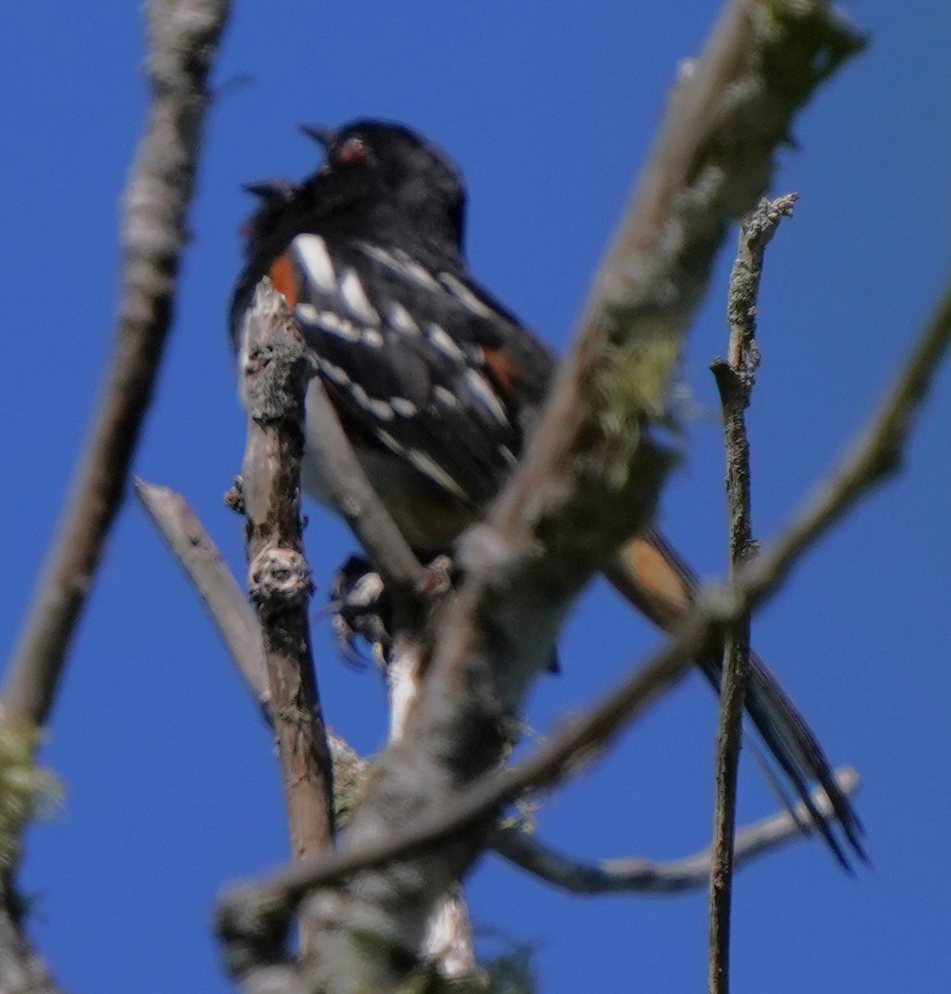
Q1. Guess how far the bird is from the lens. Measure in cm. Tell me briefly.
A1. The camera sees the bird at a depth of 52.3 centimetres.

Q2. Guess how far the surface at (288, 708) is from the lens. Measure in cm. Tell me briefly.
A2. The camera sees the surface at (288, 708) at a depth of 36.4 centimetres.

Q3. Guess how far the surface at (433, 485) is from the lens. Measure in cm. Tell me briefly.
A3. The camera sees the surface at (433, 485) at a depth of 51.6 centimetres.

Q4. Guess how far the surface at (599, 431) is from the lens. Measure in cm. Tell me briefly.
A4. The camera sees the surface at (599, 431) at a depth of 26.1 centimetres.

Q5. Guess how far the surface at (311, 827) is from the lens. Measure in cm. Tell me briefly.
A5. The camera sees the surface at (311, 827) at a depth of 34.8 centimetres.

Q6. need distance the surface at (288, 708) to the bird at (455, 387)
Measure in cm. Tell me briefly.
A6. A string stretched from the surface at (288, 708) to the bird at (455, 387) would measure 17.0 centimetres.

